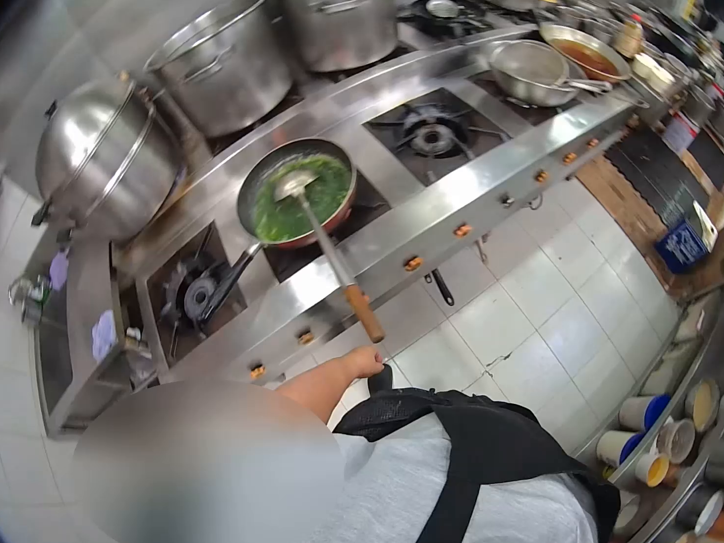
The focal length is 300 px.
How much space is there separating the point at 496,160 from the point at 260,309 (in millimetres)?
675

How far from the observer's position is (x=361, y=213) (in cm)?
67.5

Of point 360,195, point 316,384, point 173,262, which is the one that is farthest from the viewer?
point 173,262

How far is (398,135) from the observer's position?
0.765m

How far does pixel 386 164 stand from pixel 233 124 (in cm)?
46.4

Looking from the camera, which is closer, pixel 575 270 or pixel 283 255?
pixel 283 255

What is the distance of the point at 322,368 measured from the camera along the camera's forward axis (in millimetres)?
452

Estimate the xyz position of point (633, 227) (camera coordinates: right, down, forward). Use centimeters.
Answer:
(153.0, -27.5, 119.7)

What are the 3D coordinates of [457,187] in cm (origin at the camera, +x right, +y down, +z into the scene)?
(22.1, -20.1, 67.1)

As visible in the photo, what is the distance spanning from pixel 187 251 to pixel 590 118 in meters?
1.311

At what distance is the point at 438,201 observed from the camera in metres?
0.665

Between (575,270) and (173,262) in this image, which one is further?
(575,270)

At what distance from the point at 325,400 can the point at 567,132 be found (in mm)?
927

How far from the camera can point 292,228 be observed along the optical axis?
0.658m

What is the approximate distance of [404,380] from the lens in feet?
4.028

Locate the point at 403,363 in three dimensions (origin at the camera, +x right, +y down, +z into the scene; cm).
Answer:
(17.4, 39.5, 125.6)

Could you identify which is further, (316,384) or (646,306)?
(646,306)

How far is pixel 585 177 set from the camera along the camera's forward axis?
135.7 centimetres

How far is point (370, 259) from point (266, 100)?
54.9 centimetres

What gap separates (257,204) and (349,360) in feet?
1.412

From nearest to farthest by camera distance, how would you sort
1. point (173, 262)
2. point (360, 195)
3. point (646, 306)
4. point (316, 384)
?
1. point (316, 384)
2. point (360, 195)
3. point (173, 262)
4. point (646, 306)

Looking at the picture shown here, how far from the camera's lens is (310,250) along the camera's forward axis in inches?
26.54

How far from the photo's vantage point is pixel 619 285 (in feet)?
3.692
